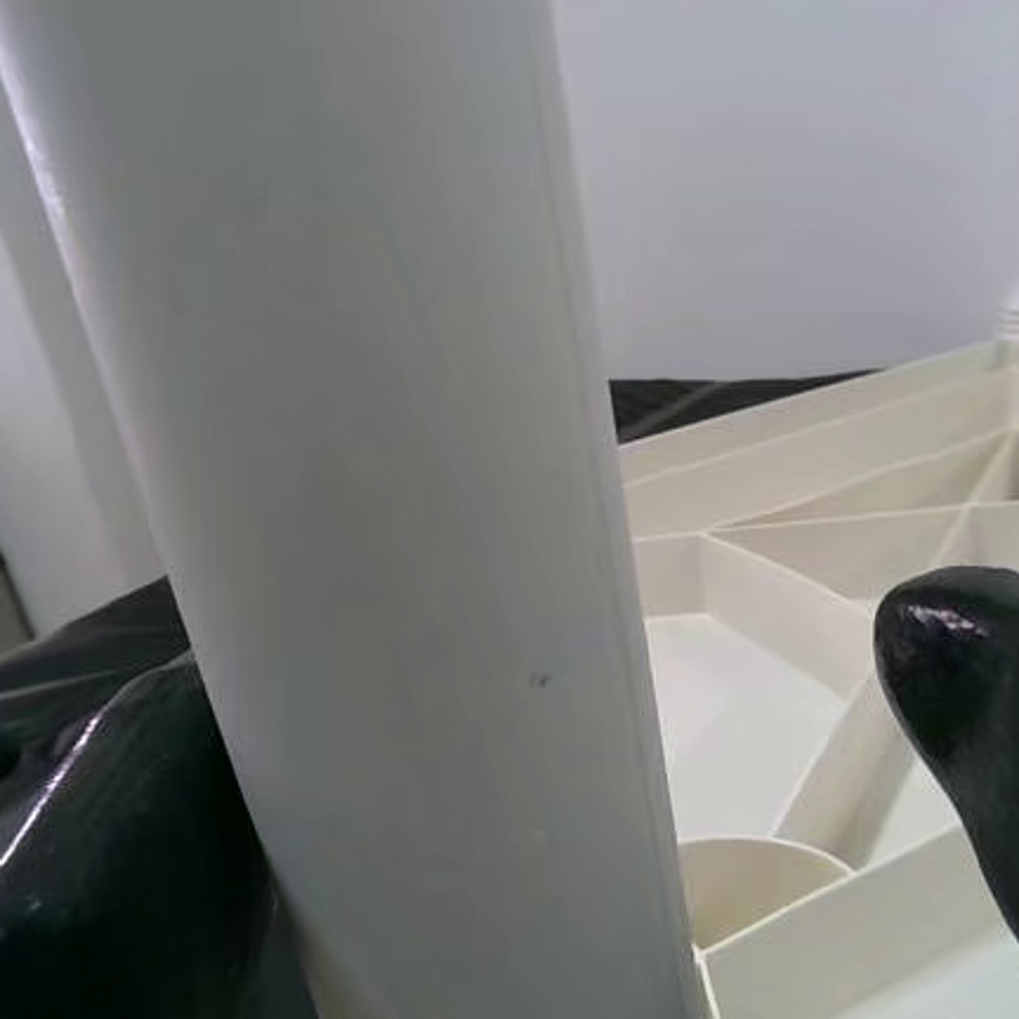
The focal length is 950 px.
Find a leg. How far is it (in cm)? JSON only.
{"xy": [385, 520], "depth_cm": 6.1}
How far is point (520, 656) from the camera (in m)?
0.066
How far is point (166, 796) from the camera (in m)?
0.065
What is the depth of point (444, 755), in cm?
6.5
